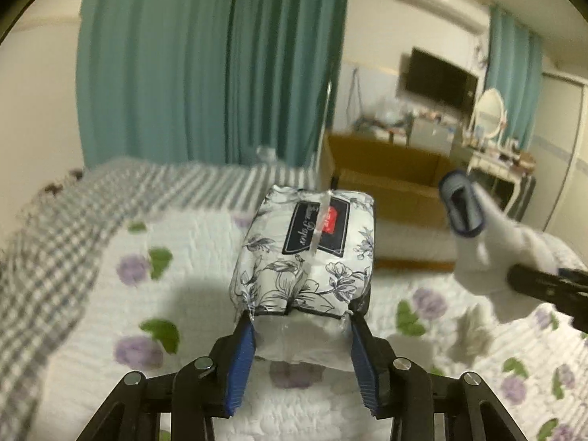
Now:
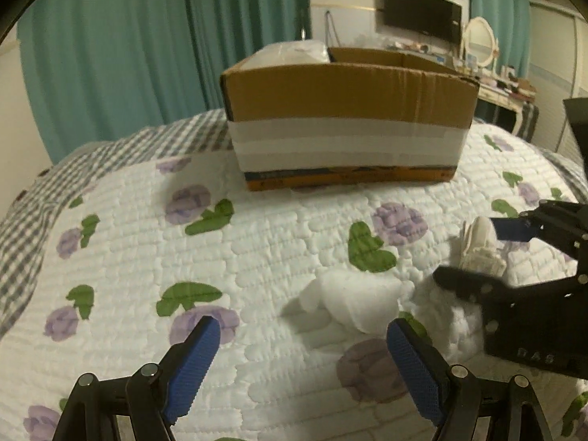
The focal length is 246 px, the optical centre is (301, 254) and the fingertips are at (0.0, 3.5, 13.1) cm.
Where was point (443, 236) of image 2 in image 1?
[456, 314]
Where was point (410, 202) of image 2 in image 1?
[436, 288]
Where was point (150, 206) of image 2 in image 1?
[232, 258]
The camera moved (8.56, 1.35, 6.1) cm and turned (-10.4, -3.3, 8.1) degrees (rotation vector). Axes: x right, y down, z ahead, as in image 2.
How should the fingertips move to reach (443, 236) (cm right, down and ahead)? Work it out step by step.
In image 1: (456, 314)
Lens distortion: too large to triangulate
Depth by eye ≈ 17.1 cm
Right of the camera ≈ 11.3 cm
Down from the camera ≈ -1.5 cm
Offset = (right, down, depth) − fingertips = (11.3, -1.5, 17.1) − (0.0, 3.5, 13.1) = (11.3, -5.0, 4.0) cm
Between the fingers? no
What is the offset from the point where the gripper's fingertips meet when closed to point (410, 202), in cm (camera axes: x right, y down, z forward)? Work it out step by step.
In image 1: (436, 288)
Lens distortion: too large to triangulate
Depth by eye ≈ 19.6 cm
Right of the camera ≈ 9.5 cm
Down from the camera ≈ -4.6 cm
Offset = (right, down, depth) − fingertips = (9.5, -4.6, 19.6) − (0.0, 3.5, 13.1) = (9.5, -8.1, 6.5) cm
Between the fingers? no
